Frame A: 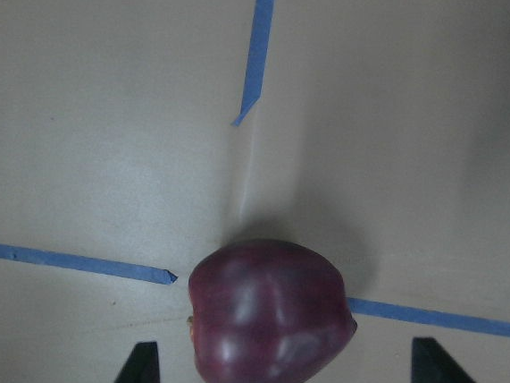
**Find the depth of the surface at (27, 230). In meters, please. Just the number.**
0.260

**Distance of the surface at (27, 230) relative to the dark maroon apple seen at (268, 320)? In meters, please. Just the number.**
0.168

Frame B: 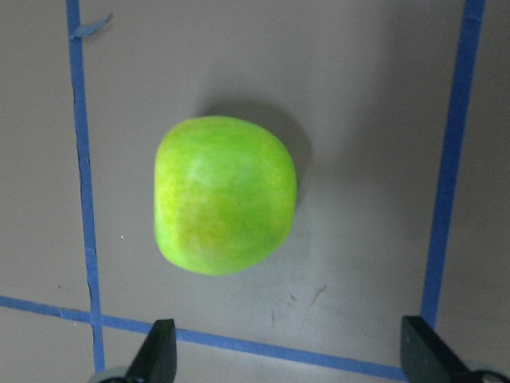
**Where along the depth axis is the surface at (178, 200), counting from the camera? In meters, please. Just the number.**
0.164

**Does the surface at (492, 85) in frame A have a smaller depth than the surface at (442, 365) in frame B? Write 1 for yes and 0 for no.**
0

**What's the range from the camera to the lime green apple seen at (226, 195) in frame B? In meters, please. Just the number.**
0.163

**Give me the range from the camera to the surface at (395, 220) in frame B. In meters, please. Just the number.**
0.224

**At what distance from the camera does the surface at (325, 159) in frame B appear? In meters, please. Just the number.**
0.224

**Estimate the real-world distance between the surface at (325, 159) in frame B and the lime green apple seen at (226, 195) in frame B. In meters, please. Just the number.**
0.084

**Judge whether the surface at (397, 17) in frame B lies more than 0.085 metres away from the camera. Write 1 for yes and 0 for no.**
1

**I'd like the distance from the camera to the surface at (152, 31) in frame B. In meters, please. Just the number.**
0.226

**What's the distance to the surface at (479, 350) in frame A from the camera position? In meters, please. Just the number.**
0.259

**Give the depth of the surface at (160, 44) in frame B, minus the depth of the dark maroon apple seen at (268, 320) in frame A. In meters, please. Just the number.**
0.036

